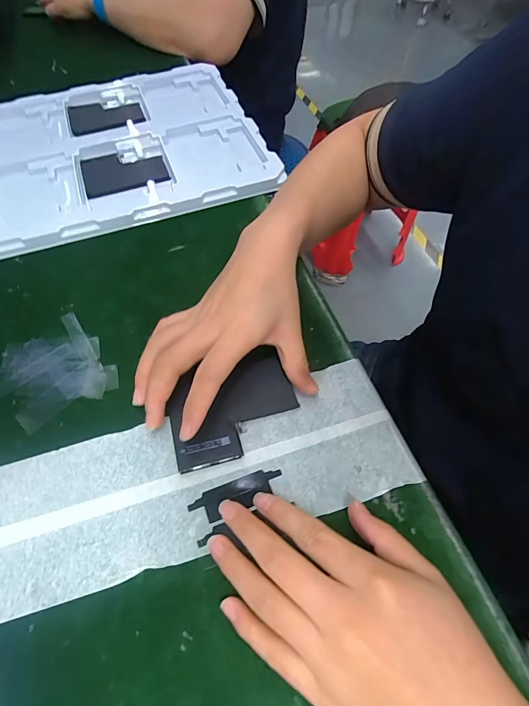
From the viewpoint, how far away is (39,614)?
174mm

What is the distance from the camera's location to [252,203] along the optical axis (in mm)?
359

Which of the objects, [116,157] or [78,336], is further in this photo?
[116,157]

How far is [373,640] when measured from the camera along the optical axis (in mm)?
145

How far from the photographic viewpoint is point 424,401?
330 mm

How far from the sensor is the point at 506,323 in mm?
230

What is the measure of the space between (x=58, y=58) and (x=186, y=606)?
86.5cm

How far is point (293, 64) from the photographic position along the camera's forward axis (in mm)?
695

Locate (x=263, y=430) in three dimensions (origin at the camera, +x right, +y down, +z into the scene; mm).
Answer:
(-2, 54, 234)

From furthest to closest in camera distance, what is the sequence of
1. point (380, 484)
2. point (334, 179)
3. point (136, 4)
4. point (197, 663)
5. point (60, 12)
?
point (60, 12) > point (136, 4) > point (334, 179) > point (380, 484) > point (197, 663)

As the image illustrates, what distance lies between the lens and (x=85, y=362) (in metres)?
0.26

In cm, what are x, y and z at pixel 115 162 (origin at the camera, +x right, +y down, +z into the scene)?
(-17.1, -21.4, 37.9)

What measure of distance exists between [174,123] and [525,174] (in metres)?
0.36

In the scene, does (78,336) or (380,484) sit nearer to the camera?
(380,484)

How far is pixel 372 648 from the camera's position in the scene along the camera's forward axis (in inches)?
5.67

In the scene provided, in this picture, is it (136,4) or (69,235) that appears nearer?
(69,235)

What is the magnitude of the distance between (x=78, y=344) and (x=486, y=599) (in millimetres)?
313

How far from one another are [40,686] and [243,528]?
0.13 meters

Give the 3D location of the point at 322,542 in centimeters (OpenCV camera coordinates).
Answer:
(2.9, 9.9, 17.6)

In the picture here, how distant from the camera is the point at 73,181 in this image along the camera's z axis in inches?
14.07

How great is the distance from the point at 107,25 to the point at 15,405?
62.3 cm

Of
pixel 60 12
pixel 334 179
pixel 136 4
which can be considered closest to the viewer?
pixel 334 179

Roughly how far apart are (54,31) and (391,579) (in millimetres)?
894
